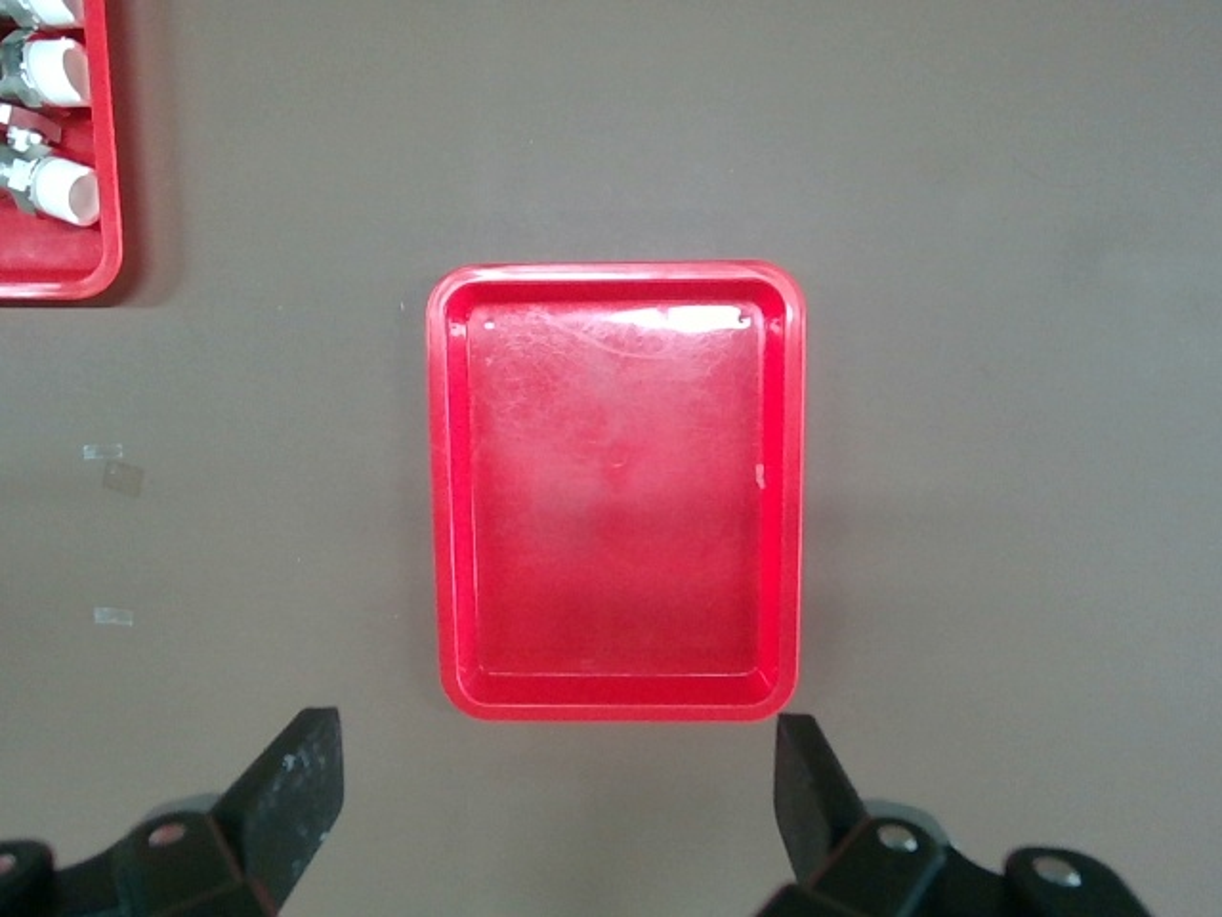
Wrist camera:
breadth of the smaller glossy red rectangular tray near column 621, row 488 ... 26 cm
